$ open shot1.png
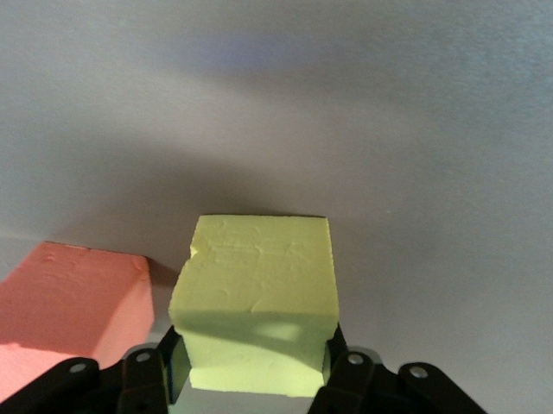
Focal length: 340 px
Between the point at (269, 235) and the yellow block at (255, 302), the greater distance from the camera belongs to the point at (269, 235).
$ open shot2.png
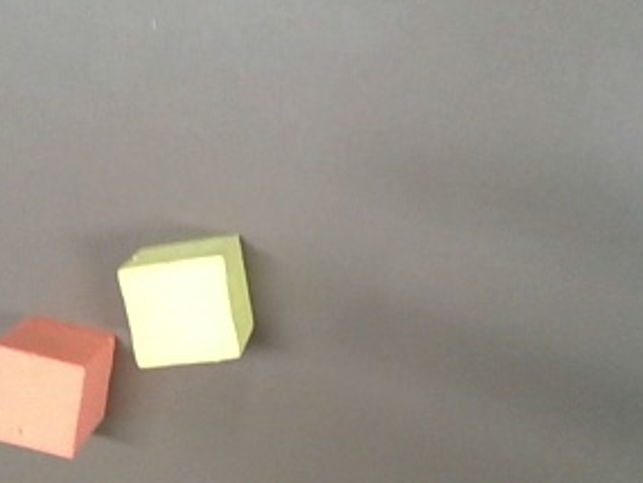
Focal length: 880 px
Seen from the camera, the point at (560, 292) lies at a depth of 21.1 inches.
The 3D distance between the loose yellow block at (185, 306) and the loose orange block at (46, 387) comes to 3.9 inches.
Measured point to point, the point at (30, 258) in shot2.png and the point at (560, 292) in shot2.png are 13.0 inches apart.
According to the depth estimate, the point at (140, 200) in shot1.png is 6.5 inches from the camera.
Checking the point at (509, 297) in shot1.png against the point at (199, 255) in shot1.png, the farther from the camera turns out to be the point at (509, 297) in shot1.png.
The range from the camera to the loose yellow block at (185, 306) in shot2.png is 19.3 inches.
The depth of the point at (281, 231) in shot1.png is 6.2 inches.
